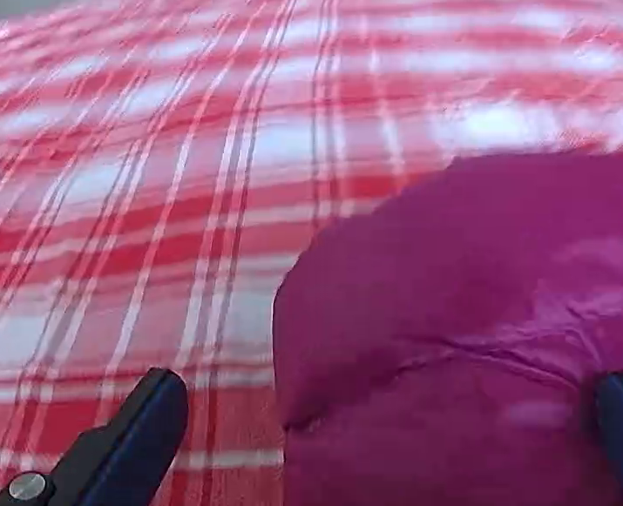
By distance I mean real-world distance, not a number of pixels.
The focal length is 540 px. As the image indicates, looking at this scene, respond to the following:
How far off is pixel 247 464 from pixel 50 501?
0.123 metres

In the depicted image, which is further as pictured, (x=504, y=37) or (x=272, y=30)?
(x=272, y=30)

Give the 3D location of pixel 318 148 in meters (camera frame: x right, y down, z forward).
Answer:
(0.004, -0.076, 0.391)

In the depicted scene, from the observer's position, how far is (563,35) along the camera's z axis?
56.3 cm

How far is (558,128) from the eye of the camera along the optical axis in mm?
379

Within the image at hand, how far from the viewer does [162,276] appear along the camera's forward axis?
11.34 inches

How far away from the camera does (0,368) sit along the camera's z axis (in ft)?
0.792

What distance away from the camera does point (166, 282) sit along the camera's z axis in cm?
28.3

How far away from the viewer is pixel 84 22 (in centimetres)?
94.5

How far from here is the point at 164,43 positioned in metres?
0.698

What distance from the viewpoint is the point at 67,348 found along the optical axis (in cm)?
25.0

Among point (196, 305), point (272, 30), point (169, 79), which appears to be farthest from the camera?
point (272, 30)

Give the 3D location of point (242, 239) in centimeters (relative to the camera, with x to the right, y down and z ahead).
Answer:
(-4.0, -0.8, 30.8)

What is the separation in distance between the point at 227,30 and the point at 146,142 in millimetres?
342

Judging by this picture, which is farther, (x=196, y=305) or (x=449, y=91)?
(x=449, y=91)

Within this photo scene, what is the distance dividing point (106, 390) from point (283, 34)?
543 mm

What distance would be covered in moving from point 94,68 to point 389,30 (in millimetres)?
393

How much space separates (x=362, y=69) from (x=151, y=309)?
350 mm

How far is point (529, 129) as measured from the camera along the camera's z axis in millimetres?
385

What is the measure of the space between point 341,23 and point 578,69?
0.326 meters

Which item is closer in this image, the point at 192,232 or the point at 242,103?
the point at 192,232

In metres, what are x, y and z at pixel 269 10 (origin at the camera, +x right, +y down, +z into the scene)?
(-0.074, -0.373, 0.775)

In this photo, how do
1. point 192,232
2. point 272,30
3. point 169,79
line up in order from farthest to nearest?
point 272,30 > point 169,79 > point 192,232
